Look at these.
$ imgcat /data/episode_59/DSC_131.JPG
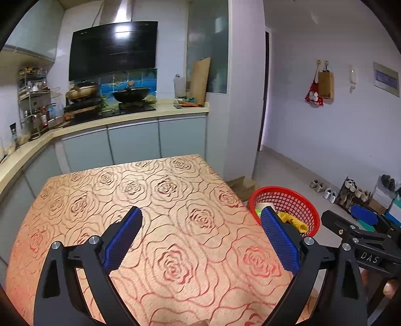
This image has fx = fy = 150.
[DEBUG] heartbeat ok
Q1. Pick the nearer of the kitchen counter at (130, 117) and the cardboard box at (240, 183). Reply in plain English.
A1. Checking the kitchen counter at (130, 117) against the cardboard box at (240, 183), the one with less depth is the kitchen counter.

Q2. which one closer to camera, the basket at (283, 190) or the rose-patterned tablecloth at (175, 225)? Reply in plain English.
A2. Of the basket at (283, 190) and the rose-patterned tablecloth at (175, 225), the lower depth value goes to the rose-patterned tablecloth.

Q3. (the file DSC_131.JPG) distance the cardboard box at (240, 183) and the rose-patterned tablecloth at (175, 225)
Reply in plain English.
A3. The distance separating the cardboard box at (240, 183) and the rose-patterned tablecloth at (175, 225) is roughly 1.002 meters.

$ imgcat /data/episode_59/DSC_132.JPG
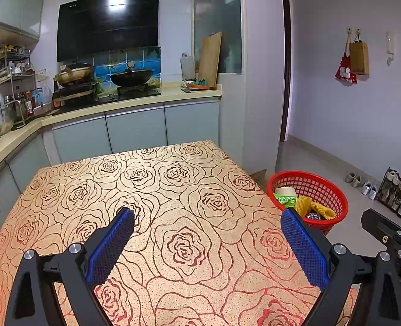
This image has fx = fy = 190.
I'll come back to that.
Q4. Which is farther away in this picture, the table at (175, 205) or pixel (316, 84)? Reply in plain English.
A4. As for the table at (175, 205) and pixel (316, 84), the farther away is pixel (316, 84).

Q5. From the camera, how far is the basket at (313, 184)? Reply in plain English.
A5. The distance between the lens and the basket at (313, 184) is 0.446 meters.

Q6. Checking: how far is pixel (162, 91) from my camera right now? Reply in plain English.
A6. The camera depth at pixel (162, 91) is 1.247 meters.

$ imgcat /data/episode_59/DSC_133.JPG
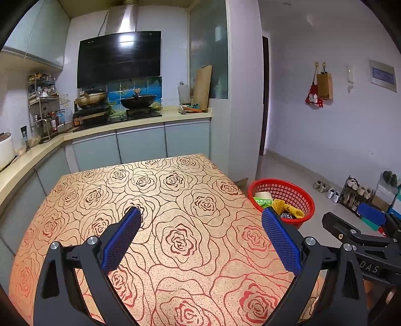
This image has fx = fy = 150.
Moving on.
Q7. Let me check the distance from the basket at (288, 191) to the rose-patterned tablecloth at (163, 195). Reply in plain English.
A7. As the crow flies, the basket at (288, 191) to the rose-patterned tablecloth at (163, 195) is 0.396 meters.

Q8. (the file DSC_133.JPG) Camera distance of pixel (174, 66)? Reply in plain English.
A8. Along the camera's viewing axis, pixel (174, 66) is 1.388 meters out.

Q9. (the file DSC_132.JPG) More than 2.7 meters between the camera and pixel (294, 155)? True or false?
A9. False.

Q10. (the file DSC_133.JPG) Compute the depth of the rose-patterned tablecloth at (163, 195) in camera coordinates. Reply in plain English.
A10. Seen from the camera, the rose-patterned tablecloth at (163, 195) lies at a depth of 0.396 meters.

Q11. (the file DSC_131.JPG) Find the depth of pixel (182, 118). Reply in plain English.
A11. The distance from the camera to pixel (182, 118) is 1.081 meters.

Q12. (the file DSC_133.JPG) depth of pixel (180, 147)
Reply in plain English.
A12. The distance between the lens and pixel (180, 147) is 1.209 meters.

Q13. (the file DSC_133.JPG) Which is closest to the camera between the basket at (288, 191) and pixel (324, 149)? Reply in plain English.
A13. Of the basket at (288, 191) and pixel (324, 149), nearest the camera position is the basket at (288, 191).

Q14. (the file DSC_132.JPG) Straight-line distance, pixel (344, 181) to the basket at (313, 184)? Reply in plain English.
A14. Taking depth into account, pixel (344, 181) and the basket at (313, 184) are 1.555 meters apart.

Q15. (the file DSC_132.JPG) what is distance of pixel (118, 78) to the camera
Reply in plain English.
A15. The camera is separated from pixel (118, 78) by 1.059 meters.

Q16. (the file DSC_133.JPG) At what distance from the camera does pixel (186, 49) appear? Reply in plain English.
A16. Along the camera's viewing axis, pixel (186, 49) is 1.349 meters out.

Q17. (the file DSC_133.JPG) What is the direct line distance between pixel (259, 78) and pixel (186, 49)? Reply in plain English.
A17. The segment joining pixel (259, 78) and pixel (186, 49) has a length of 0.959 meters.

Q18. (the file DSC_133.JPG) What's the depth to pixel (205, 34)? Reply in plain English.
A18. Seen from the camera, pixel (205, 34) lies at a depth of 0.991 meters.

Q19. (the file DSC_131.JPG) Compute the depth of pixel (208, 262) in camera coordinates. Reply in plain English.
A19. From the look of it, pixel (208, 262) is 0.225 meters from the camera.

